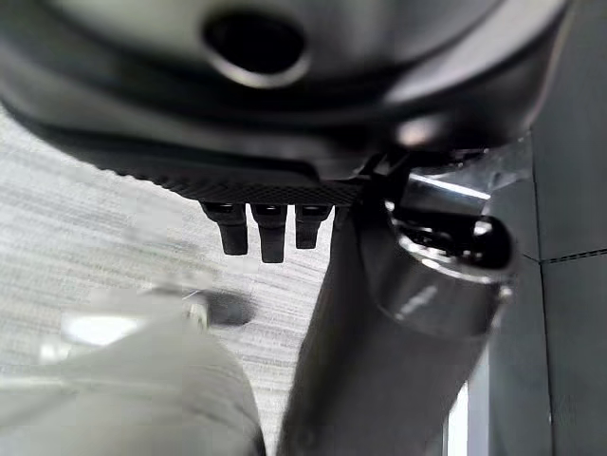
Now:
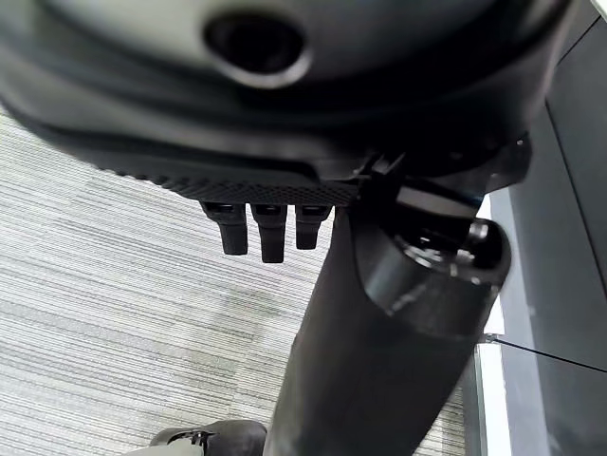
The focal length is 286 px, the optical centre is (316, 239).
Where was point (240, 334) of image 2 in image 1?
hidden
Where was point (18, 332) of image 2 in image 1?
[47, 192]
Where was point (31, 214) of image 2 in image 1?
hidden
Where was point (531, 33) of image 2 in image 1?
on the gripper
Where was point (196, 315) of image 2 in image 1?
hidden
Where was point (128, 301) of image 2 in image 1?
hidden
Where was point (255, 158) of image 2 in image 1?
on the gripper
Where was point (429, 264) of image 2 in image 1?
moved
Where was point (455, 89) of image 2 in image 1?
on the gripper
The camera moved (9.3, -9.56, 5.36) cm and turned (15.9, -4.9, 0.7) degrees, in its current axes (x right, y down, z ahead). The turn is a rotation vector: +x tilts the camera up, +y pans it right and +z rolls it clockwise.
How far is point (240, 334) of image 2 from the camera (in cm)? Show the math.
Match in image 1: hidden, so can't triangulate
Estimated depth ≈ 59.1 cm
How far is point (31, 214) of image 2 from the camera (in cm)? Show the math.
Match in image 1: hidden, so can't triangulate
Estimated depth ≈ 58.4 cm
